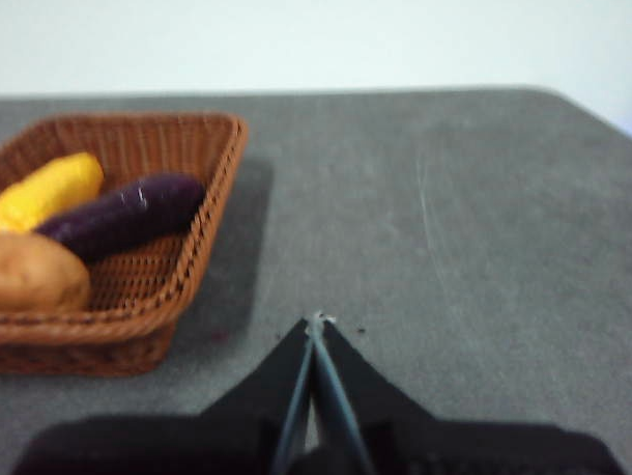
Prompt: How far off is the point at <414, 221> from the basket at <202, 245>?
1. 4 cm 2. 20 cm 3. 9 cm
Response: 2

Prompt: What depth would a depth sensor at the camera report for the basket at <202, 245>?
1. 26 cm 2. 52 cm
Response: 1

Prompt: Which is the more distant of the point at <614, 86> and the point at <414, 221>?
1. the point at <414, 221> 2. the point at <614, 86>
Response: 2

